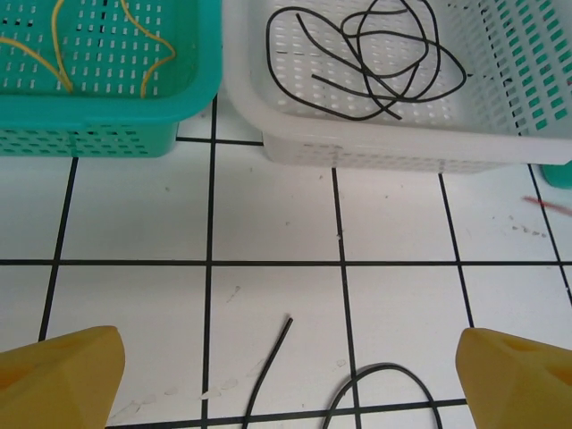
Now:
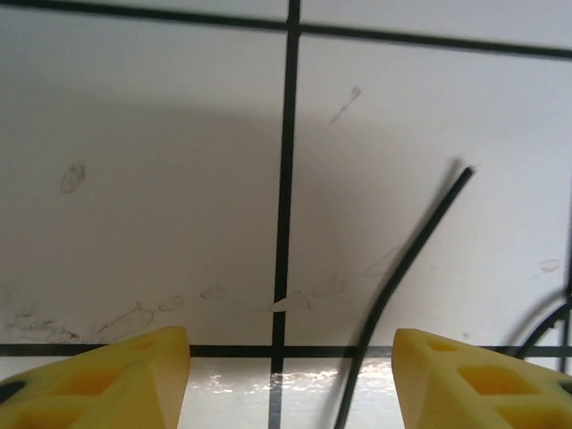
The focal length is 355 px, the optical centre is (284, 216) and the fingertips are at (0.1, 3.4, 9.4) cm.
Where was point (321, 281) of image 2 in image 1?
[225, 380]
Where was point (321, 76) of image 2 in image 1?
[221, 282]
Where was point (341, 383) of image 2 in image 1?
out of view
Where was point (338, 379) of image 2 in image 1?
out of view
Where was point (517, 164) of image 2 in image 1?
[315, 314]
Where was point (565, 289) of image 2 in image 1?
[351, 374]
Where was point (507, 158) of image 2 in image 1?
[309, 312]
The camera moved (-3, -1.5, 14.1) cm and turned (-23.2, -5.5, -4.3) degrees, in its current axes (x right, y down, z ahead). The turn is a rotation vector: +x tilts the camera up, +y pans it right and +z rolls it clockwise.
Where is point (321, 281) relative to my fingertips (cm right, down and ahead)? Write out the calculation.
Same point in image 1: (225, 380)
Lens distortion: small
Without the rotation = (225, 380) rotated by (23.2, 5.5, 4.3) degrees = (258, 222)
Shift in x = 258 − 321 = -63 px
Pixels from centre = 258 − 284 = -26 px
Depth = (focal length × move right − pixels from centre × move ahead) ÷ shift = (355 × (-3) − (-26) × 14.1) ÷ (-63) = (-1065 − (-366.6)) ÷ (-63) = -698.4 ÷ (-63) = 11.1 cm
Right of the camera = (x − centre x) × depth ÷ focal length = (321 − 284) × 11.1 ÷ 355 = 1.2 cm
Down from the camera = (y − centre y) × depth ÷ focal length = (281 − 216) × 11.1 ÷ 355 = 2.0 cm
Offset = (right, down, depth) − fingertips = (1.2, 2.0, 11.1) − (0.1, 3.4, 9.4) = (1.1, -1.4, 1.7) cm
Between the fingers? no
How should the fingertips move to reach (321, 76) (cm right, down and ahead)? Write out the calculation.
Same point in image 1: (221, 282)
Lens distortion: small
Without the rotation = (221, 282) rotated by (23.2, 5.5, 4.3) degrees = (256, 133)
Shift in x = 256 − 321 = -65 px
Pixels from centre = 256 − 284 = -28 px
Depth = (focal length × move right − pixels from centre × move ahead) ÷ shift = (355 × (-3) − (-28) × 14.1) ÷ (-65) = (-1065 − (-394.8)) ÷ (-65) = -670.2 ÷ (-65) = 10.3 cm
Right of the camera = (x − centre x) × depth ÷ focal length = (321 − 284) × 10.3 ÷ 355 = 1.1 cm
Down from the camera = (y − centre y) × depth ÷ focal length = (76 − 216) × 10.3 ÷ 355 = -4.1 cm
Offset = (right, down, depth) − fingertips = (1.1, -4.1, 10.3) − (0.1, 3.4, 9.4) = (1.0, -7.5, 0.9) cm
Between the fingers? no
